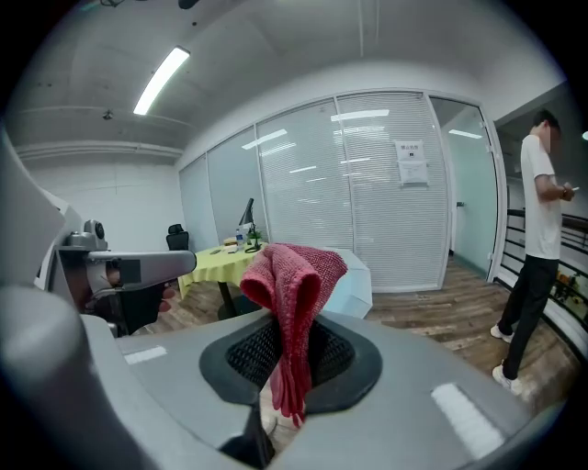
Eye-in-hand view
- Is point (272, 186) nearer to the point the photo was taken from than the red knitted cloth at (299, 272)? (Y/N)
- N.
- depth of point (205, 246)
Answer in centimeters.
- 263.6 centimeters.
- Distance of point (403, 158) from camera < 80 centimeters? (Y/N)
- N.
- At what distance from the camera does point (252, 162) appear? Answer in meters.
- 1.834 meters.
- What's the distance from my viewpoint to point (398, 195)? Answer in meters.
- 1.292 meters.
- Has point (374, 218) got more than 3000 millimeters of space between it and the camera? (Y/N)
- N.
